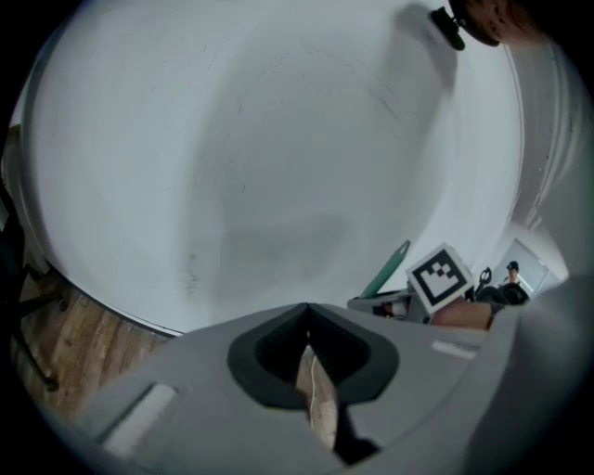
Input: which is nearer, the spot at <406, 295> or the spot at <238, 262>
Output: the spot at <406, 295>
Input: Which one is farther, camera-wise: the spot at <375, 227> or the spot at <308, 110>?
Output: the spot at <375, 227>
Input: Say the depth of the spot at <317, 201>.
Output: 22.3 cm
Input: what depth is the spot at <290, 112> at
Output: 15.1 cm
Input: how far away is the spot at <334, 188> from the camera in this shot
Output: 21.8 cm
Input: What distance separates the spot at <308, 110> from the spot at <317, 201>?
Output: 13.6 cm
